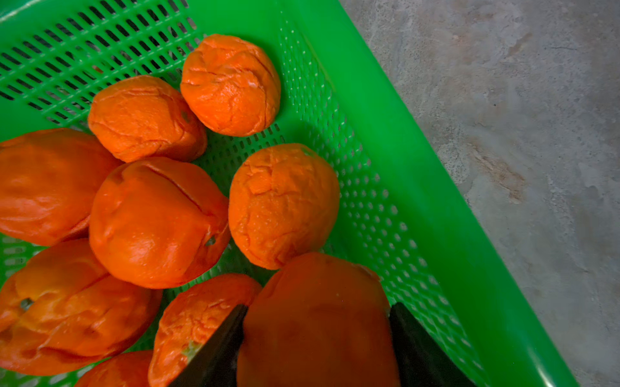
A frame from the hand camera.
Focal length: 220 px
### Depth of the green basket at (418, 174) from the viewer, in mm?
79 millimetres

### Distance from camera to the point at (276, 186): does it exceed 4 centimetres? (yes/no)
yes

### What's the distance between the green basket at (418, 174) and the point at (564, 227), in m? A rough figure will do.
0.16 metres

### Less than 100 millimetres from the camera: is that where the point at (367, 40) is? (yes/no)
no

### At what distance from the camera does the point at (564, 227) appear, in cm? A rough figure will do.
16 centimetres

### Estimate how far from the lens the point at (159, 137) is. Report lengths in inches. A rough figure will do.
5 inches

